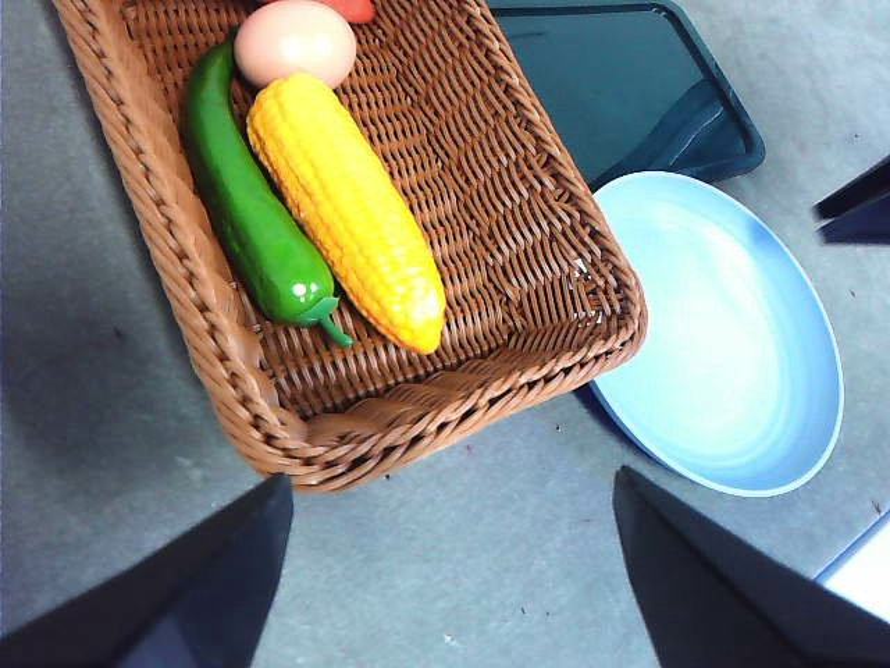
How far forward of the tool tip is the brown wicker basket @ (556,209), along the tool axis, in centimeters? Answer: Around 21.7 centimeters.
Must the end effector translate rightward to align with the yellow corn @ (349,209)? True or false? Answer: False.
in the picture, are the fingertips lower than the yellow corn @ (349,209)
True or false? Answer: True.
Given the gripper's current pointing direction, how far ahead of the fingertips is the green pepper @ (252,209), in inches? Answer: Around 6.5 inches.
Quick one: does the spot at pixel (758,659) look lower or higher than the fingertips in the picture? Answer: Lower.
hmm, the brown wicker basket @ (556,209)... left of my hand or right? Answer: Right.
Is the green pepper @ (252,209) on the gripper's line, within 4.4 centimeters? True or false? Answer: False.
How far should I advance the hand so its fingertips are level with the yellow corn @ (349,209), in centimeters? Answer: Around 16.6 centimeters.
